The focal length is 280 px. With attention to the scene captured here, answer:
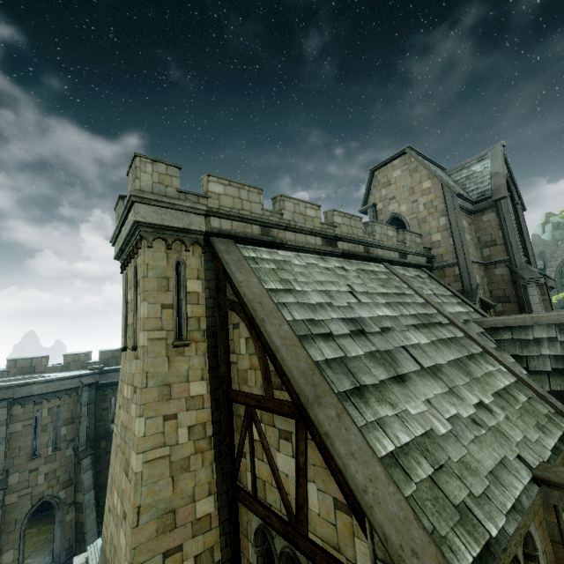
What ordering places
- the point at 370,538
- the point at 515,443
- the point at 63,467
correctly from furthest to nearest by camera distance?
the point at 63,467, the point at 515,443, the point at 370,538

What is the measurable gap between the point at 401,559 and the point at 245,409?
4.40m

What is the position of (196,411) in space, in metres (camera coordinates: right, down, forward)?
(-2.36, 3.57, 7.74)

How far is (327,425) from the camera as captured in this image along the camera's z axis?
498 cm

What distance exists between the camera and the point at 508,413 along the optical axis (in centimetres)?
805

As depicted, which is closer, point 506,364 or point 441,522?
point 441,522

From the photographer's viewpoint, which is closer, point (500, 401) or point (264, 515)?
point (264, 515)

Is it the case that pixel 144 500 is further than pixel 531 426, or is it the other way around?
pixel 531 426

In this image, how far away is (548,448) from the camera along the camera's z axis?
7.45 m

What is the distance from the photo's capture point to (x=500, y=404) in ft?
27.2

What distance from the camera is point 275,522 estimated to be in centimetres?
601

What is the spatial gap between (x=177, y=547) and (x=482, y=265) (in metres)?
20.5

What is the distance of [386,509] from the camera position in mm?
4180

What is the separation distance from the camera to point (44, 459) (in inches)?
638

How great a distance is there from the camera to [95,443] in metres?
19.2

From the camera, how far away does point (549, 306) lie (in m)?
18.3

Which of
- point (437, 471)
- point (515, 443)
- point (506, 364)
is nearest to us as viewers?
point (437, 471)

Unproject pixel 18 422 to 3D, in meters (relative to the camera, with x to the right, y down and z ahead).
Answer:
(-14.63, 7.82, 15.68)

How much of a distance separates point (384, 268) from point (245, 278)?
9.09m

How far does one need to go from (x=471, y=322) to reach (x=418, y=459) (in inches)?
397

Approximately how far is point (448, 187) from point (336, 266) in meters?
10.9

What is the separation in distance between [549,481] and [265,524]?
629 cm

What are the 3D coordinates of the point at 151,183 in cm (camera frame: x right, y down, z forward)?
(-377, -283, 812)
